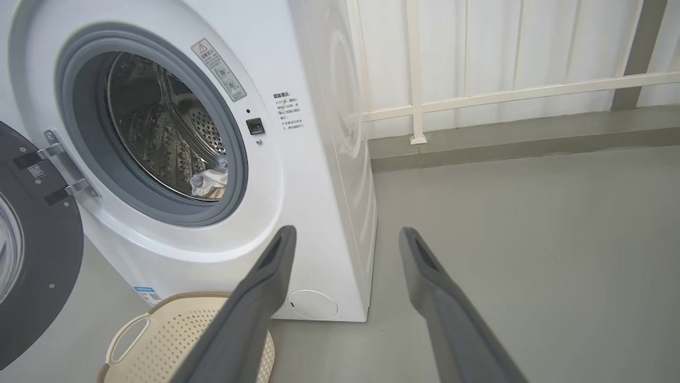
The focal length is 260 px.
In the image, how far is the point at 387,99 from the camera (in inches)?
40.77

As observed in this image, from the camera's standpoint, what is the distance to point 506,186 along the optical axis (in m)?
0.882

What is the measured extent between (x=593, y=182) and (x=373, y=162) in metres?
0.721

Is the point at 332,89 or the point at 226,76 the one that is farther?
the point at 332,89

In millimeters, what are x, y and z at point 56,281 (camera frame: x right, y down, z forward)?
(-488, 158, 422)

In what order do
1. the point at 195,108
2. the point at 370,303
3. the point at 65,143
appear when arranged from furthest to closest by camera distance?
1. the point at 195,108
2. the point at 370,303
3. the point at 65,143

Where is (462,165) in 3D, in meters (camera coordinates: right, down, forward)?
(0.505, -0.098, 1.070)

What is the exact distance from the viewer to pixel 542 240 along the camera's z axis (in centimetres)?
64.1

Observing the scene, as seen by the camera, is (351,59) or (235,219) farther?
(351,59)

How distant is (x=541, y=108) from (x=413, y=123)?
545mm

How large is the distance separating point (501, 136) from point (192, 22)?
111.0cm

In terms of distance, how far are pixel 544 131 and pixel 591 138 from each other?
5.84 inches

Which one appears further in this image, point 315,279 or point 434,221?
point 434,221

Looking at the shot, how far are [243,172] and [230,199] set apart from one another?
6.2 centimetres

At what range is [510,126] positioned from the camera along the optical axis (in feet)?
3.580

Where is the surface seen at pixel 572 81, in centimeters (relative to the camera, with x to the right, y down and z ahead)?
(88.8, -41.3, 95.7)

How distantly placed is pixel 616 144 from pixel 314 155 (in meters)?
1.197

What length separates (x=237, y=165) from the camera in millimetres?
395

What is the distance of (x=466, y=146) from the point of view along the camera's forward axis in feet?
3.368

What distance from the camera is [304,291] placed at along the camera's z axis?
1.648ft

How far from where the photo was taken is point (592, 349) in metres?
0.411

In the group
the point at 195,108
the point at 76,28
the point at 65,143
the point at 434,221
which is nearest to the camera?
the point at 76,28

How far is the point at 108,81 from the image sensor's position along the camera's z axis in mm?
430
